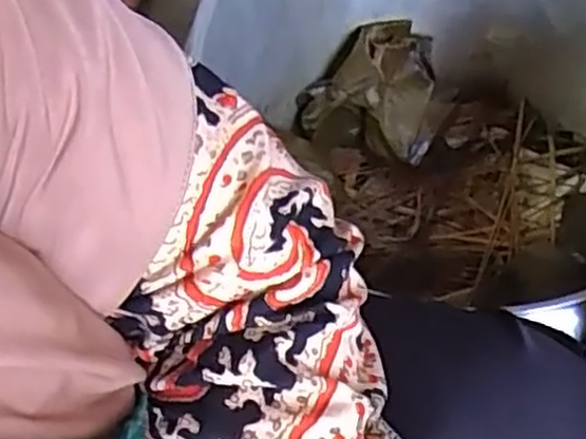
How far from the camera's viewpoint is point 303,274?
0.896ft

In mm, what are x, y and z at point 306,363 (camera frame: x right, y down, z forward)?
(5, 53, 270)

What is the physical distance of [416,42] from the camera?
2.453 feet

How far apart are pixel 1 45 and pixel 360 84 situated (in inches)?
20.86

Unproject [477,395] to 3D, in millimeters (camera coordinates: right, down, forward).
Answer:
(76, 72, 294)

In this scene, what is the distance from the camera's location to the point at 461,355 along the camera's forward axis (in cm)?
31.1

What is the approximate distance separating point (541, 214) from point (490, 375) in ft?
1.52

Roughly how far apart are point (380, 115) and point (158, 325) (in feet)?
1.70

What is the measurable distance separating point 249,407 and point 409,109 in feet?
1.75

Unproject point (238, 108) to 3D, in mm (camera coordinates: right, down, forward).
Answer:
(-18, -38, 271)

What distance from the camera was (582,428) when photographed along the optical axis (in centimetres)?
28.4

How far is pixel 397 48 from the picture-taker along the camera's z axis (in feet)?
2.39

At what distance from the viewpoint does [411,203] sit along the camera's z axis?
0.73 metres

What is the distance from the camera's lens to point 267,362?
25.7 centimetres

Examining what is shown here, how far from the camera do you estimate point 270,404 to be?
0.26 meters

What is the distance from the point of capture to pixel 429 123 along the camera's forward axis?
2.396ft
